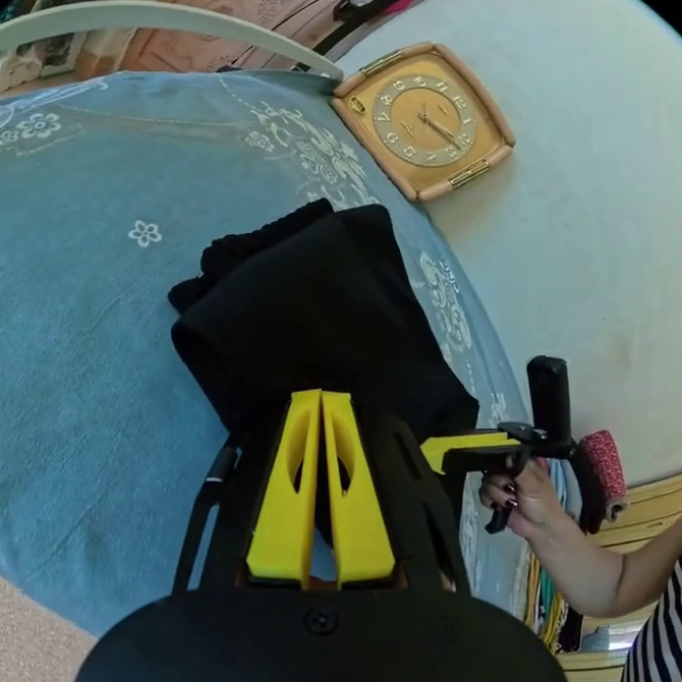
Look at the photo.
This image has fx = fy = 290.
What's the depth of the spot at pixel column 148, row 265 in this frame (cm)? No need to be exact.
14cm
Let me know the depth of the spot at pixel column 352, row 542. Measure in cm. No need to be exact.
6cm
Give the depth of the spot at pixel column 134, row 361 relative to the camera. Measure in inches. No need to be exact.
4in
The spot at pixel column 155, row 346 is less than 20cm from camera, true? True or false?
true
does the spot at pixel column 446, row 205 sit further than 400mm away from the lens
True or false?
true
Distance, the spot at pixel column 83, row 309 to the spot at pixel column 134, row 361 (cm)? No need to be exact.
4cm
